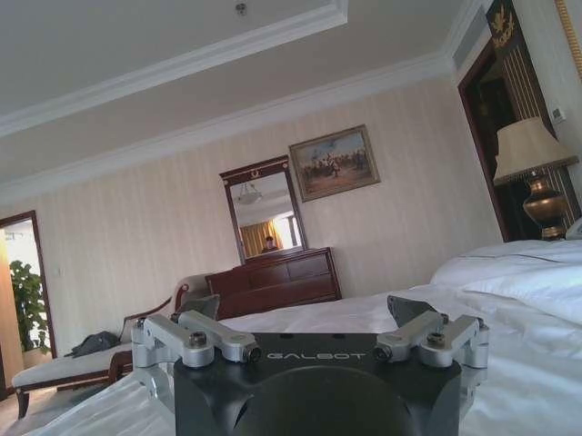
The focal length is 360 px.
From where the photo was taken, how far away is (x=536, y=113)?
7.220 feet

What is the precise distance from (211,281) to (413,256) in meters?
1.829

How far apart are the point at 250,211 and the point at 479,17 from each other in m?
2.440

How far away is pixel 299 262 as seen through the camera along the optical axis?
3002 millimetres

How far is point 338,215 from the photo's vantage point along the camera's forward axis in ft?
11.136

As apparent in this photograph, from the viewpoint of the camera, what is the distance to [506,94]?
2.962 meters

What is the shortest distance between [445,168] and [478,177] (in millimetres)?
301

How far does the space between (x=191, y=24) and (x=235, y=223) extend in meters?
1.769

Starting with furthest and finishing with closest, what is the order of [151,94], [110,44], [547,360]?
[151,94]
[110,44]
[547,360]

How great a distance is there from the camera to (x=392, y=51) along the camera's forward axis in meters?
3.126

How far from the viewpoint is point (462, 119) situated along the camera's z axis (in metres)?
3.267

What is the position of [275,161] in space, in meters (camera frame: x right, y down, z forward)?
(-0.117, -0.579, 3.465)

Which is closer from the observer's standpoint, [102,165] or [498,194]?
[498,194]

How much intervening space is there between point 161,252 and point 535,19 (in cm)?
349.5

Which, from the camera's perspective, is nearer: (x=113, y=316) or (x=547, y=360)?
(x=547, y=360)

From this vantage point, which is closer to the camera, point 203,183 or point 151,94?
point 151,94

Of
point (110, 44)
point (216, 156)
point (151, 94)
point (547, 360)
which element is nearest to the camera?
point (547, 360)

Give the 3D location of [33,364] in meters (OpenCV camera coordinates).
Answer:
(-3.249, 1.846, 4.517)

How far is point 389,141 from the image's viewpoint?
3.367m

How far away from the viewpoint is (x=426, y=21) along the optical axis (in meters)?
2.800

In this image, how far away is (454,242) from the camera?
10.477ft

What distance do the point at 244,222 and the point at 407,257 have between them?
5.181 feet

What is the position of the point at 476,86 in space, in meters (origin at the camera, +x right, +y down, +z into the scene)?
(1.662, -1.176, 3.096)
